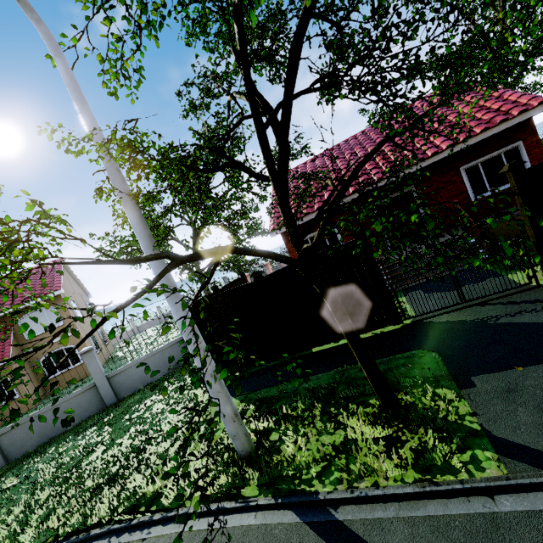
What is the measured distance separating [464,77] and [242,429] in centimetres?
713

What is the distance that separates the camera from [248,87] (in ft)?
9.93

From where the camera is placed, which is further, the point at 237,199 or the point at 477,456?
the point at 237,199

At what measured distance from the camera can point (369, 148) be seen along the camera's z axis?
42.8 ft

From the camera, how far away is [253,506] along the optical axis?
149 inches

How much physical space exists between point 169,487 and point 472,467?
190 inches

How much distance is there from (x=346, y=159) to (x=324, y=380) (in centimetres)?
1134

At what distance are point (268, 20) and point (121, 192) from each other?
10.5 ft

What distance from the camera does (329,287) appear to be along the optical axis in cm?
416

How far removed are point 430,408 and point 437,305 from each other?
3.35m

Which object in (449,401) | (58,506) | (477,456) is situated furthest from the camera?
(58,506)

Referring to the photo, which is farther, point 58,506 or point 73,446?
point 73,446

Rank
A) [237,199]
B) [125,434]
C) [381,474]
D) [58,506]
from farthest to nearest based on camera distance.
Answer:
[237,199]
[125,434]
[58,506]
[381,474]

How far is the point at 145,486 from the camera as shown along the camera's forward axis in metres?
4.99

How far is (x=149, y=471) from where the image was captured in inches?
219

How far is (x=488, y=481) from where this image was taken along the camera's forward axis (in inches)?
112

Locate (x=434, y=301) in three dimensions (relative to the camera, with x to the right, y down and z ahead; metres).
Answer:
(4.32, 0.80, 7.19)

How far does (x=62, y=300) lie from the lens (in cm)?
1902

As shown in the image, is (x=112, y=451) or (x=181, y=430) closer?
(x=181, y=430)

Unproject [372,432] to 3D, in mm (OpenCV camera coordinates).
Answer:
(1532, 2429, 4102)

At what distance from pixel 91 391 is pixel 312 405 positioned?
994cm

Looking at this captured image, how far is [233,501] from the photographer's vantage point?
3.97 metres

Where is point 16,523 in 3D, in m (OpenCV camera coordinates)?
(-5.39, 5.34, 5.74)
